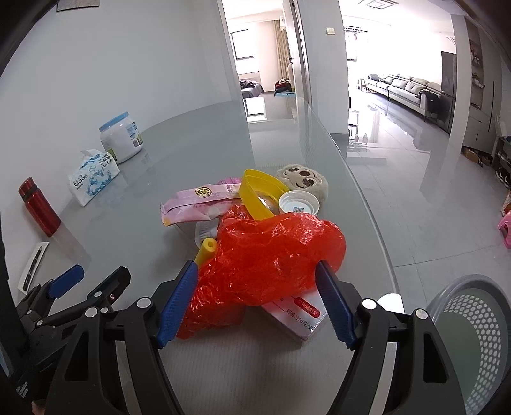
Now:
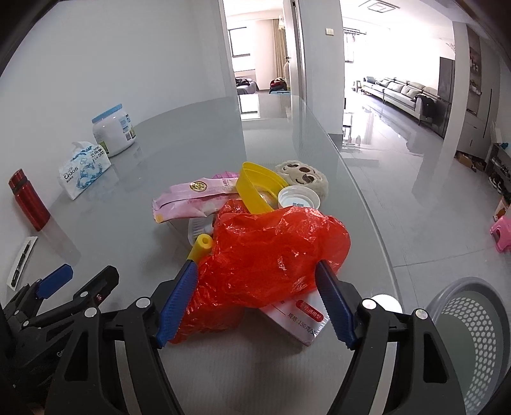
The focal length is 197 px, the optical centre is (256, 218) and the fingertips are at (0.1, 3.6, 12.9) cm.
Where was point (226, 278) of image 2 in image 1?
[227, 278]
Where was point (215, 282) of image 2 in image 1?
[218, 282]
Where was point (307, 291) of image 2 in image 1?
[304, 290]
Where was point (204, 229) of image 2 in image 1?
[210, 232]
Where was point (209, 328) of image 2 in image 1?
[213, 324]
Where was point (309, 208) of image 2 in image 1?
[305, 213]
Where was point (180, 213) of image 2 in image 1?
[186, 217]
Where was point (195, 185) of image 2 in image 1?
[201, 191]
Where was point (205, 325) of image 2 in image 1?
[209, 322]
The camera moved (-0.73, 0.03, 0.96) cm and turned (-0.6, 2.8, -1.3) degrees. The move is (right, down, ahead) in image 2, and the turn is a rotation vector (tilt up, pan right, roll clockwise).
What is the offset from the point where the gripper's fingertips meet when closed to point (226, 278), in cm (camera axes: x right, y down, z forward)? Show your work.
Same point in image 1: (227, 278)
Lens distortion: small
Without the rotation = (227, 278) rotated by (0.6, -2.8, 1.3) degrees = (216, 275)
Shift in x = 216 - 226 = -10 px
Pixels from centre = 216 - 256 = -40 px
Depth = (focal length * move right - pixels from centre * move ahead) / shift = (197 * (-0.73) - (-40) * 0.96) / (-10) = (-143.81 - (-38.4)) / (-10) = -105.41 / (-10) = 10.5 cm
Right of the camera: about -1.7 cm
Down from the camera: about 3.4 cm
Offset = (right, down, depth) - fingertips = (-1.7, 3.4, 10.5) - (0.1, 3.6, 12.9) = (-1.8, -0.2, -2.4) cm
Is that point where the fingertips would close? yes
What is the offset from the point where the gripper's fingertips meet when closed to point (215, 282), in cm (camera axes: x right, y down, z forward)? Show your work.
Same point in image 1: (218, 282)
Lens distortion: small
Without the rotation = (218, 282) rotated by (0.6, -2.8, 1.3) degrees = (207, 279)
Shift in x = 207 - 215 = -8 px, too small to triangulate
Depth: about 10.9 cm
Right of the camera: about -2.4 cm
Down from the camera: about 3.8 cm
Offset = (right, down, depth) - fingertips = (-2.4, 3.8, 10.9) - (0.1, 3.6, 12.9) = (-2.5, 0.2, -2.0) cm
Is that point where the fingertips would close? maybe
